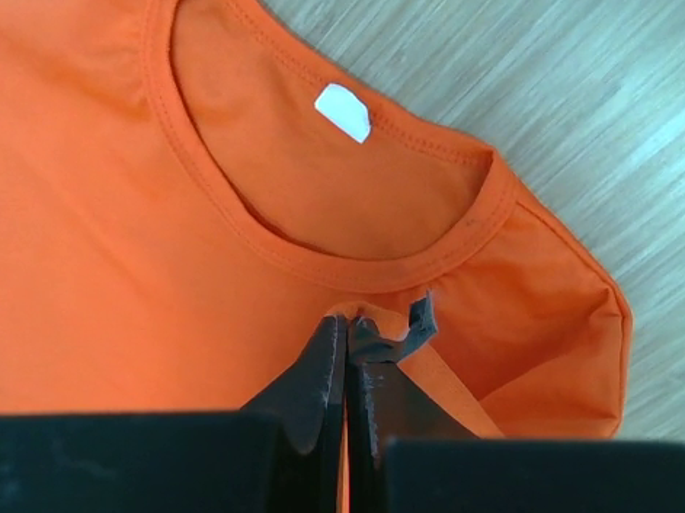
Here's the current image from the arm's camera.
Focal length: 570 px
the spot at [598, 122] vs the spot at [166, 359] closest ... the spot at [598, 122]
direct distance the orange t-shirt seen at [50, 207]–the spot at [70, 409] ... 0.123 metres
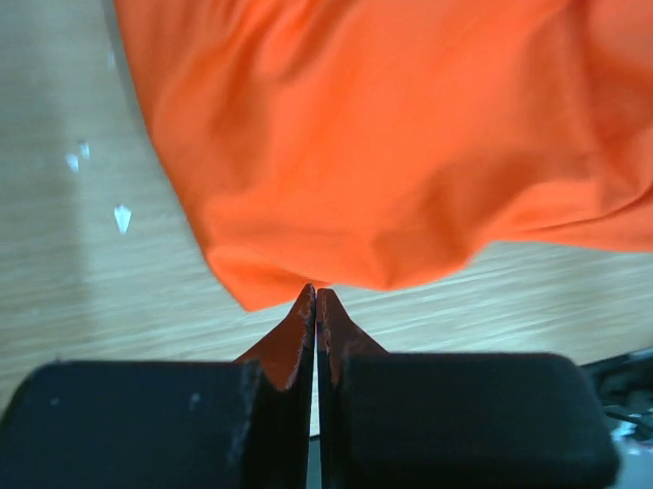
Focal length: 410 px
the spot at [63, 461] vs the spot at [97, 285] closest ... the spot at [63, 461]
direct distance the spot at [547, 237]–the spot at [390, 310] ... 0.129 metres
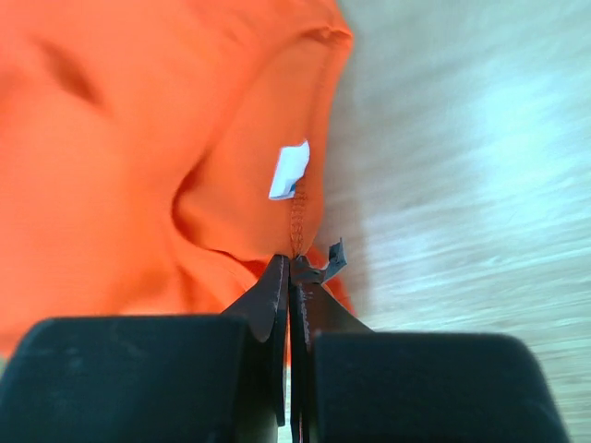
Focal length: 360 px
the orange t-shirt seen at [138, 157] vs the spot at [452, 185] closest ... the spot at [452, 185]
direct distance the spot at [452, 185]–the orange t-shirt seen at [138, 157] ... 0.211 metres
